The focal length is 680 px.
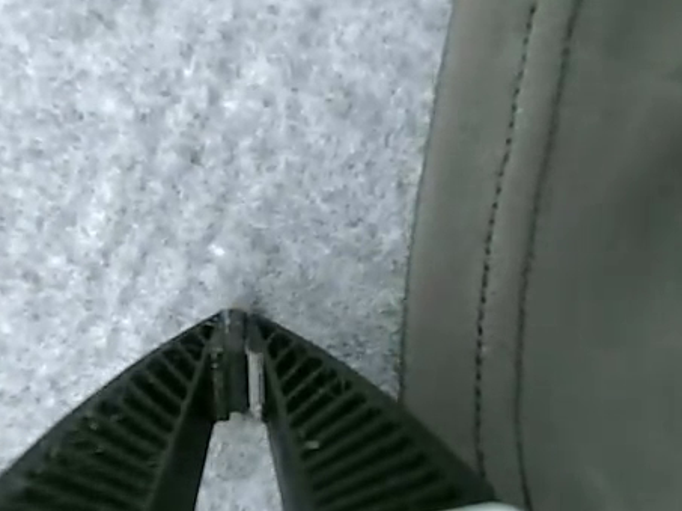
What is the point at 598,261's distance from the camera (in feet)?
0.392

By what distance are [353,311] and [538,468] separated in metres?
0.043

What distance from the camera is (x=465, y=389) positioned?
0.400 feet

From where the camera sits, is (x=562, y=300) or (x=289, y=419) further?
(x=562, y=300)

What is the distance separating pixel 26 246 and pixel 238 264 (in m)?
0.037

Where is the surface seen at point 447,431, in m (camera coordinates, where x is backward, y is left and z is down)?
(-0.123, -0.018, 0.030)

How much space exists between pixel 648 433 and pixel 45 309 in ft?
0.350

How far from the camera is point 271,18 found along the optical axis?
0.355 ft

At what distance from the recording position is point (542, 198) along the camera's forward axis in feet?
0.380

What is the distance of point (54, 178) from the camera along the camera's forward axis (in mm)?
112

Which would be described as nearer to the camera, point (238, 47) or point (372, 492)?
point (372, 492)

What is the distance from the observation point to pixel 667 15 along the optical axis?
11.2 cm

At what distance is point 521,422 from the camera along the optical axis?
0.125 meters

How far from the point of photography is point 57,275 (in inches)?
4.53

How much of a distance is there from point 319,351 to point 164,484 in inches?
1.27

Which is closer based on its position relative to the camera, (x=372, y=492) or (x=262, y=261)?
(x=372, y=492)

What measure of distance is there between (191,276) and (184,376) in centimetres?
1.9

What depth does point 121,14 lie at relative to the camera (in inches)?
4.18

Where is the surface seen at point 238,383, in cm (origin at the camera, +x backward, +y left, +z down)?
(-11.2, 1.7, 2.1)

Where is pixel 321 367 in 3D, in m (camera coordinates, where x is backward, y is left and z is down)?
(-0.105, 0.003, 0.017)

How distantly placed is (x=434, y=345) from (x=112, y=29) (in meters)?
0.075
